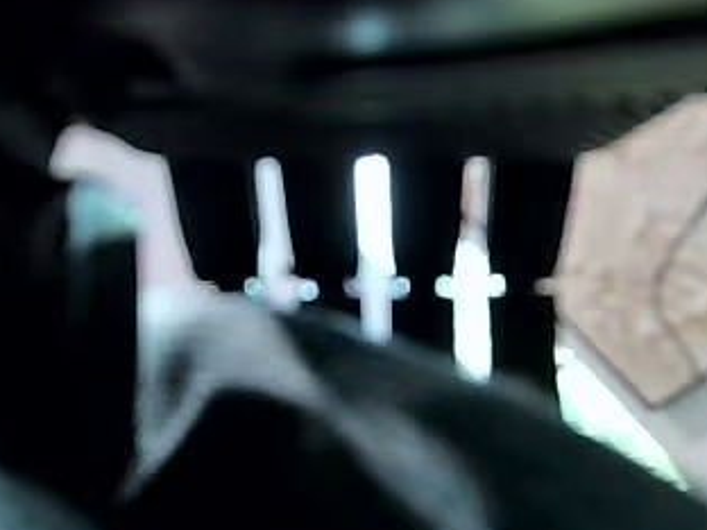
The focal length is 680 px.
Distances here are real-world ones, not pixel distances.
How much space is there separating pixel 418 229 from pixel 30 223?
5.8cm

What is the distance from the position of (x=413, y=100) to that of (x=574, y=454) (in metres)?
0.04

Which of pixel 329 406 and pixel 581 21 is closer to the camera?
pixel 581 21

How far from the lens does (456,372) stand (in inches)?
3.52

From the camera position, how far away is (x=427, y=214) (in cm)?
11.2

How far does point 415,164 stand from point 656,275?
40.24 inches

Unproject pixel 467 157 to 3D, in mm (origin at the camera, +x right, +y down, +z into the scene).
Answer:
(16, -15, 95)

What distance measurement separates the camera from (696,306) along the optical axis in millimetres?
988

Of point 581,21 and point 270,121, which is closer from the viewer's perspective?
point 581,21

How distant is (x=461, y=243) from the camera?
0.381ft

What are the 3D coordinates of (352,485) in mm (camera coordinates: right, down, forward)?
(0, 24, 73)

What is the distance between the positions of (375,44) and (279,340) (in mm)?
45

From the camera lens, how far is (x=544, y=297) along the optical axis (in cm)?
11.7

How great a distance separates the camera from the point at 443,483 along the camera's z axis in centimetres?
7.2

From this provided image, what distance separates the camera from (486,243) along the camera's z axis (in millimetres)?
122

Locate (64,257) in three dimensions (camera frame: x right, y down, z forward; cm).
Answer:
(-3.3, -0.1, 8.2)

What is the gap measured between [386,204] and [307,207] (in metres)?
0.01

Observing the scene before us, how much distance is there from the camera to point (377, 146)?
0.304 feet

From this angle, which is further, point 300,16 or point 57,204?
point 57,204

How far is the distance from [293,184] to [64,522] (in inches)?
2.18

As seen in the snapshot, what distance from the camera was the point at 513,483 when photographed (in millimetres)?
72
